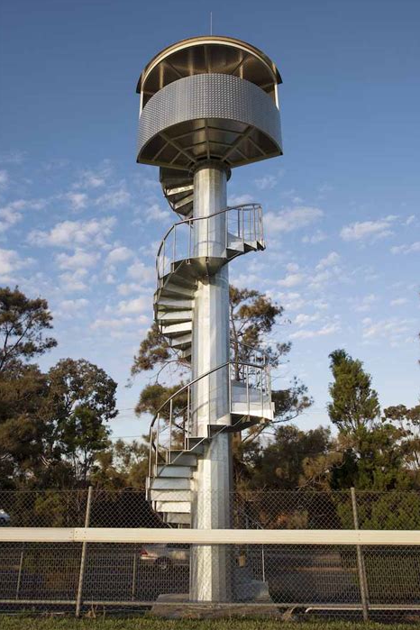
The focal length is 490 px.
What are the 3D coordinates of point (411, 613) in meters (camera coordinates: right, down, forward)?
(2.99, 4.43, 7.24)

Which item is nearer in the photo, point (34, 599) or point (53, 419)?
point (34, 599)

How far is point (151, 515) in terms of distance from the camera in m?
16.1

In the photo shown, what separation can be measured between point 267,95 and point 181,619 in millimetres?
9985

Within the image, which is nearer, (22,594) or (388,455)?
(22,594)

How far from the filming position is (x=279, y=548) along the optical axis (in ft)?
30.3

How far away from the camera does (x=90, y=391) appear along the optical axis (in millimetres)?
26270

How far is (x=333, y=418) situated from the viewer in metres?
16.8

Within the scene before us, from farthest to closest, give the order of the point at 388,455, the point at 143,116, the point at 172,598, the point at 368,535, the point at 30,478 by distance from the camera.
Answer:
the point at 30,478 > the point at 388,455 > the point at 143,116 > the point at 172,598 > the point at 368,535

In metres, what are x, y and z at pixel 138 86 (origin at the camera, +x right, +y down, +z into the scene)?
(-1.76, -5.59, 11.98)

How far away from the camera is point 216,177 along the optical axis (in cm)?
1076

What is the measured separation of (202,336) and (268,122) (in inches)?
194

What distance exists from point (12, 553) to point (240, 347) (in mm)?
11730

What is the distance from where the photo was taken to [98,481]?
19.9 meters

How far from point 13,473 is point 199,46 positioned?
683 inches

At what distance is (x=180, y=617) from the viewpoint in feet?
20.9

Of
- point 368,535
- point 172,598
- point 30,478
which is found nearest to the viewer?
point 368,535

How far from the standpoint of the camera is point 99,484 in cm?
1973

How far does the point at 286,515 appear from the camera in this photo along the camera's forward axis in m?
15.0

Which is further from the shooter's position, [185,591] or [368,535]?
[185,591]

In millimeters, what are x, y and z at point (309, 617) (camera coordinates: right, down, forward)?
(1280, 3892, 6257)

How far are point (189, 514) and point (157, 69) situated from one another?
381 inches

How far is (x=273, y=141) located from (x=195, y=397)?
585 cm
